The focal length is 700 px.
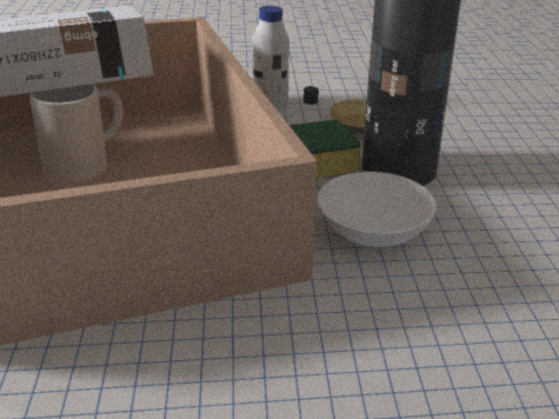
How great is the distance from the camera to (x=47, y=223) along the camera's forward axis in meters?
0.517

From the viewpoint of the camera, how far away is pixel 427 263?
0.647m

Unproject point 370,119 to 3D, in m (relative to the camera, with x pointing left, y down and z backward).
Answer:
(-0.099, -0.098, -0.753)

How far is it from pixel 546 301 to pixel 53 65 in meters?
0.529

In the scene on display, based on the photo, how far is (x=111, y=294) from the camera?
1.857ft

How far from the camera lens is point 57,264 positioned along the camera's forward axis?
21.14 inches

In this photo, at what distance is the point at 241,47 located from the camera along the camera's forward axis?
1.150 metres

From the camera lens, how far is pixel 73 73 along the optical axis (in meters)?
0.734

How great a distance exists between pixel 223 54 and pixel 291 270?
0.281m

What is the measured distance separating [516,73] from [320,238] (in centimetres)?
57.7

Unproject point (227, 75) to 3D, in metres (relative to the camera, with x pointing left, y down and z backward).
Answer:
(0.055, -0.144, -0.759)

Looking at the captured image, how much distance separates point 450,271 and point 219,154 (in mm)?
317

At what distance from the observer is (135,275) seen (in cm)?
56.4

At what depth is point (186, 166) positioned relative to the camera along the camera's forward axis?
2.613 ft

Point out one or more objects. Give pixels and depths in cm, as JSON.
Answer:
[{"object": "bowl", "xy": [376, 207], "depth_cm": 71.8}, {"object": "bottle", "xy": [413, 39], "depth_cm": 67.7}, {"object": "mug", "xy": [73, 131], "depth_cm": 73.6}, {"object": "box", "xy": [55, 51], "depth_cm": 72.1}]
